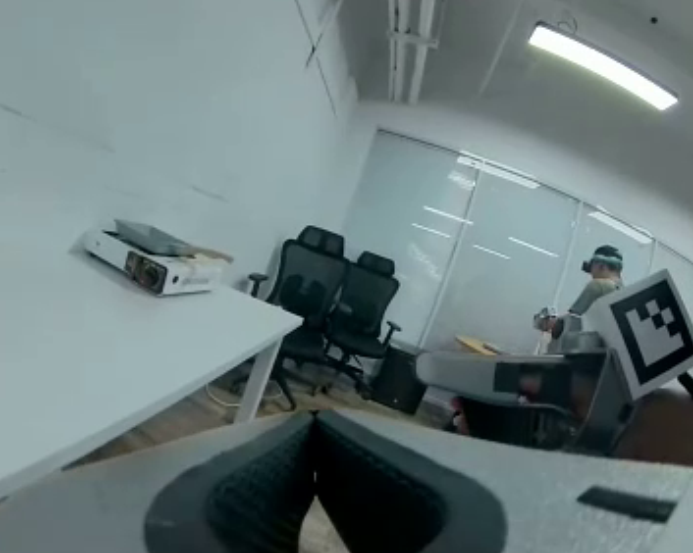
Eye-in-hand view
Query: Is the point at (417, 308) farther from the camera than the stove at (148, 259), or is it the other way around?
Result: point at (417, 308)
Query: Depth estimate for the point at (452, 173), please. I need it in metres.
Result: 2.77
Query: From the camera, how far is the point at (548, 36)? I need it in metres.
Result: 1.50
